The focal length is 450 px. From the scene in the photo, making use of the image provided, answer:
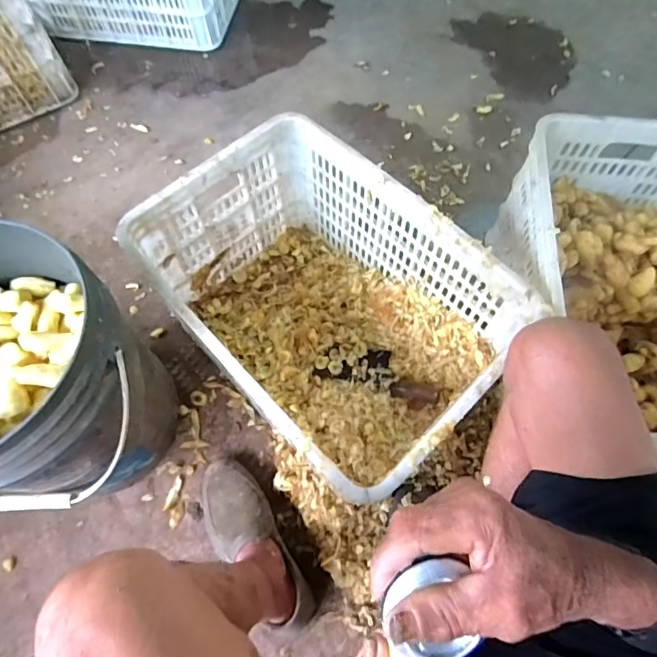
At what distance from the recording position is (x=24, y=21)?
1015 mm

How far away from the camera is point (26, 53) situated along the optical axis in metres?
1.060

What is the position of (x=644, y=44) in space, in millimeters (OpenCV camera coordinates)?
(894, -803, 1276)

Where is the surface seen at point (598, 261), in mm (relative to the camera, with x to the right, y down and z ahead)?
(433, -107, 724)

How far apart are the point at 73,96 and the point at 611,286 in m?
1.336

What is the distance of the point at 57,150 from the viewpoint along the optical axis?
43.83 inches

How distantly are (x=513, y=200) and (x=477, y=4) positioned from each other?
36.81 inches

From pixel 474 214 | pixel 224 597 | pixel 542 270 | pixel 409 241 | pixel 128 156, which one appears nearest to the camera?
pixel 224 597

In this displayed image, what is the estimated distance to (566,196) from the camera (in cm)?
81.4

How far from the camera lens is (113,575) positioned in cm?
28.6

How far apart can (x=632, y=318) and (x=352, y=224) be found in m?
0.522

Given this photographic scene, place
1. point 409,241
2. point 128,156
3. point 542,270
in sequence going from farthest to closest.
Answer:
point 128,156 > point 409,241 > point 542,270

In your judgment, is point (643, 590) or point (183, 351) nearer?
point (643, 590)

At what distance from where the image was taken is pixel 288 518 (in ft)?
2.408

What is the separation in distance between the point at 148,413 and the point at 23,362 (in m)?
0.178

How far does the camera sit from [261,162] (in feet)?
2.517

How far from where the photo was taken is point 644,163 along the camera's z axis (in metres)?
0.799

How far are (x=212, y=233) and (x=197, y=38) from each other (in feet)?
2.673

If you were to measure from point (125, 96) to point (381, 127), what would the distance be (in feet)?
2.231

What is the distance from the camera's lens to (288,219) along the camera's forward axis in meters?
0.937

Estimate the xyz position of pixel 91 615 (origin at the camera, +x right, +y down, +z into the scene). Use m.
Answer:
(-0.140, 0.170, 0.267)

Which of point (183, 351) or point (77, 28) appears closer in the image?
point (183, 351)

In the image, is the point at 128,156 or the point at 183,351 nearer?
the point at 183,351
